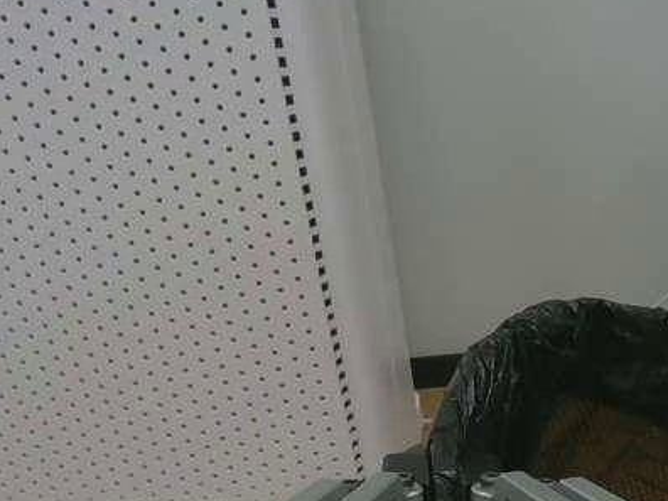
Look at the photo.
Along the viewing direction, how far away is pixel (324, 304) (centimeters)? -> About 57.0 centimeters.
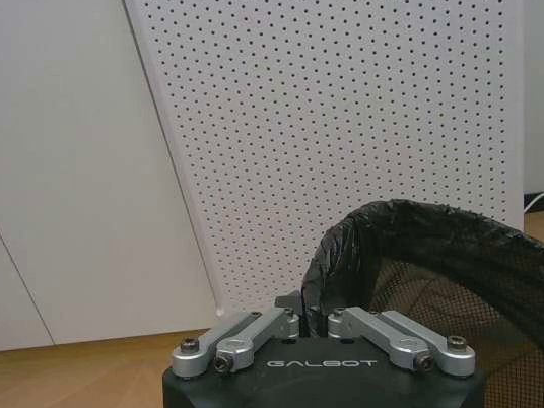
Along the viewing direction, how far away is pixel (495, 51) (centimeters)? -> About 54.3 centimeters.
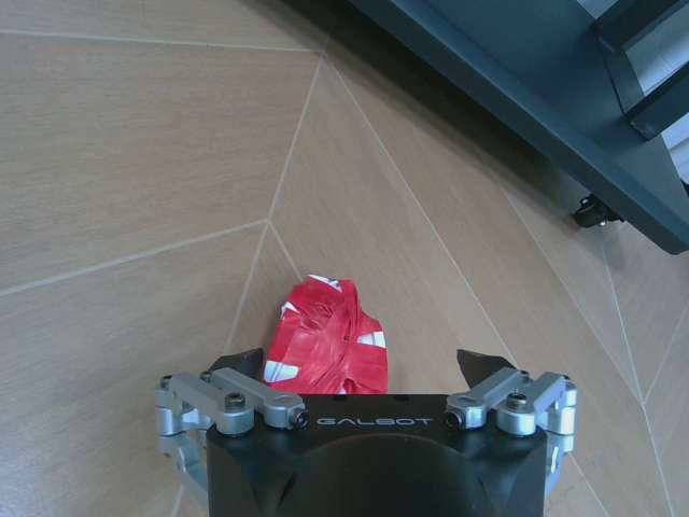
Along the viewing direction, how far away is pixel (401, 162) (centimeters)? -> About 36.2 centimeters.
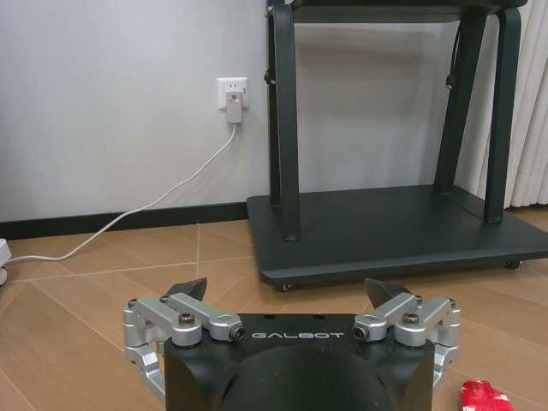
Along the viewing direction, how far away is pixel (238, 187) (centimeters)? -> About 105.8 centimeters.
